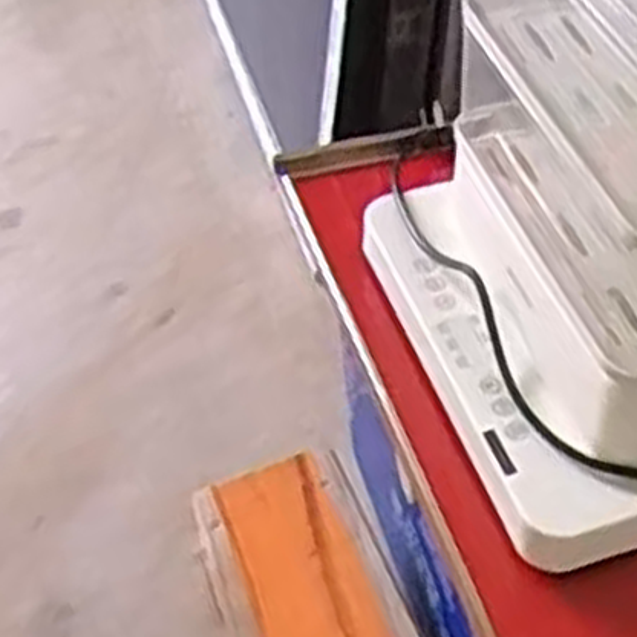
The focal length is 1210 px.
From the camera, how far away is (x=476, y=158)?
0.814 m

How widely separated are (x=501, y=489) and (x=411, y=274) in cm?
19.6

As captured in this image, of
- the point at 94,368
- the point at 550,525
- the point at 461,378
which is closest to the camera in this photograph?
the point at 550,525

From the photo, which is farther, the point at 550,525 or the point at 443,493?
the point at 443,493

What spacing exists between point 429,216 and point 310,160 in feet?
0.529

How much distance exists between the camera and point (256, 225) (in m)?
1.436

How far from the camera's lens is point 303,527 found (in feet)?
3.199

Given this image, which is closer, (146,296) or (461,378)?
(461,378)

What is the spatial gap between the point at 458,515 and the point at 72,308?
78.8cm

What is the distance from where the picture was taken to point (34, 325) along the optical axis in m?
1.407

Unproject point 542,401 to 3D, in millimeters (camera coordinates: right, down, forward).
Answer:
(138, 52, 740)

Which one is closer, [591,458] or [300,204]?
[591,458]

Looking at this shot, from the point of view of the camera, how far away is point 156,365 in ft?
4.504

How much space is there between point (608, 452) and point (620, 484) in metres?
0.020

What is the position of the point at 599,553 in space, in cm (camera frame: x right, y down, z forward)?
(16.1, 13.5, 68.6)

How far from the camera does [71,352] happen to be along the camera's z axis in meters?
1.390

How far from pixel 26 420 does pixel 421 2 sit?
2.352 ft

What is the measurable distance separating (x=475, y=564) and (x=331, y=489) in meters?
0.272

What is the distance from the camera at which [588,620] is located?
0.723 m

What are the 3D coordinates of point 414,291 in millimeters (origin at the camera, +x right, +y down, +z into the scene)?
(65, -18, 819)

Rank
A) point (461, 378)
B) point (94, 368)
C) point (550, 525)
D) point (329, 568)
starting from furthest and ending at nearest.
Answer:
point (94, 368), point (329, 568), point (461, 378), point (550, 525)

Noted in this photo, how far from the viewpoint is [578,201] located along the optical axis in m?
0.734

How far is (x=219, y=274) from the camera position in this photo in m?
1.416
